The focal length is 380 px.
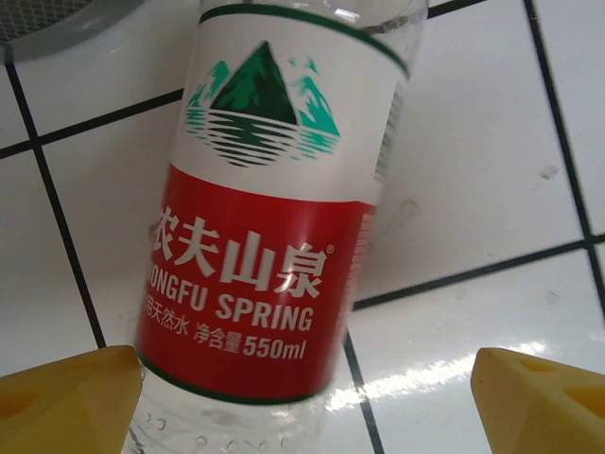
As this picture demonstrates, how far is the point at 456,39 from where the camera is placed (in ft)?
0.45

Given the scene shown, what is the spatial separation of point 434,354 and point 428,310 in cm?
1.8

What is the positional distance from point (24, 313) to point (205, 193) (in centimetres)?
12.8

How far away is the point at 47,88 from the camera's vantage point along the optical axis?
15.0cm

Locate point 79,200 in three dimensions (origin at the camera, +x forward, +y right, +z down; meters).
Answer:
(0.152, -0.090, -0.012)

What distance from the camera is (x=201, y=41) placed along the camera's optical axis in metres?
0.09

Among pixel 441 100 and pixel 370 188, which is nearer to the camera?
pixel 370 188

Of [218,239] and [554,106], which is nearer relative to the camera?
[218,239]

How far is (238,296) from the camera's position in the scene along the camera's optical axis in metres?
0.09

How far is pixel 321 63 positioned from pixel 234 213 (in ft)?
0.12

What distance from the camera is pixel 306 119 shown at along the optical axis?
3.22 inches

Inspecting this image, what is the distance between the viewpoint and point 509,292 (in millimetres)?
144

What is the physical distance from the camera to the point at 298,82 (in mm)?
81

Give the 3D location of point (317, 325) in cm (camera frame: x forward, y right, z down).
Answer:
(9.3, 0.4, 2.4)

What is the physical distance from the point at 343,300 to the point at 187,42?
0.12 metres

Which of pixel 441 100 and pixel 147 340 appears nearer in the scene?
pixel 147 340

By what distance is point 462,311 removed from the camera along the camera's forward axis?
145mm

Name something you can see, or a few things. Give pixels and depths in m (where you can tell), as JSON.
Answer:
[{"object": "tiles", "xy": [482, 169], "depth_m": 0.141}, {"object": "red-and-white label", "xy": [250, 312], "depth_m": 0.086}, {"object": "clear bottle", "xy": [283, 150]}]
